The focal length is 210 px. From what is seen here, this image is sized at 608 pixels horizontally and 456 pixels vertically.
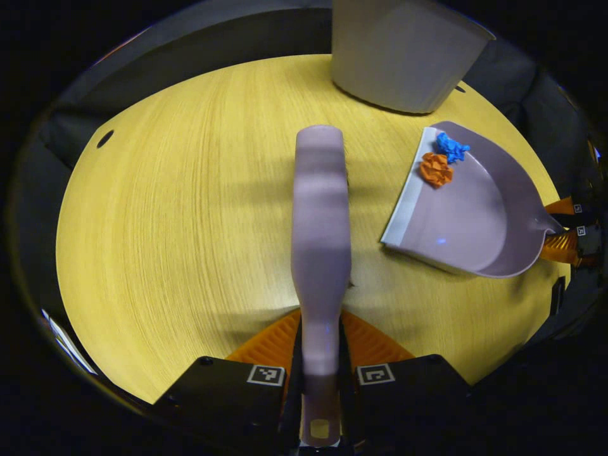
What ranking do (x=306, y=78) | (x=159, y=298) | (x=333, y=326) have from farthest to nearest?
(x=306, y=78) > (x=159, y=298) > (x=333, y=326)

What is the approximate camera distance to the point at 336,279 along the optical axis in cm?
8.8

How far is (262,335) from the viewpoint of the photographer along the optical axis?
0.097 meters

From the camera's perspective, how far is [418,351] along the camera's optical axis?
0.438ft

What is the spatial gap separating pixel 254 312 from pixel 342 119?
24.3 centimetres

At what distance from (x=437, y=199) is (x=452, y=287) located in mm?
105

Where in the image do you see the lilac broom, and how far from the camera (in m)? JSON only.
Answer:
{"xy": [321, 234], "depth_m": 0.093}

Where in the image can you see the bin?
(403,54)

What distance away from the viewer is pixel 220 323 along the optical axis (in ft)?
0.477

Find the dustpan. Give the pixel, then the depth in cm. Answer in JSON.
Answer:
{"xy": [475, 215], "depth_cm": 16.7}

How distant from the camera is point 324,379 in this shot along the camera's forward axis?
7.1 centimetres

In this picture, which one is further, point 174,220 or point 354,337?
point 174,220

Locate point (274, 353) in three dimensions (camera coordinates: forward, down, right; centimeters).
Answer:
(8.1, 7.0, -1.6)

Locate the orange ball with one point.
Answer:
(436, 170)

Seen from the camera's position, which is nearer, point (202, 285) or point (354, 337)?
point (354, 337)

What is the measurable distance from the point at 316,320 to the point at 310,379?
3.7 centimetres

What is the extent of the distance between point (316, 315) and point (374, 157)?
175 mm

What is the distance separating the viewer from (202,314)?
0.147m

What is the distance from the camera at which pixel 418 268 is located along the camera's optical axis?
156mm

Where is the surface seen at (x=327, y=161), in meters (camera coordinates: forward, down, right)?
(0.102, -0.041, 0.012)

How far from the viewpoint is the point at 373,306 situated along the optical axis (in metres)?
0.149
